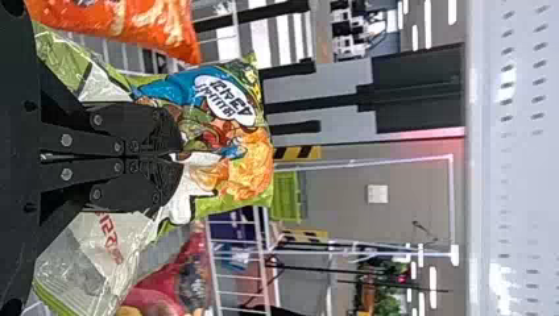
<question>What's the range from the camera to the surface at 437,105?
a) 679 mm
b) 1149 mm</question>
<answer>b)</answer>
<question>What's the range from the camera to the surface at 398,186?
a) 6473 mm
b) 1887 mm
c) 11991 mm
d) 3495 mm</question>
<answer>b)</answer>
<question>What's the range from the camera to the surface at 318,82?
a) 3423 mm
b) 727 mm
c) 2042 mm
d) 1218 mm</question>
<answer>c)</answer>
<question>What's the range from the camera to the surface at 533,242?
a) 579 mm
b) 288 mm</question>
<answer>b)</answer>
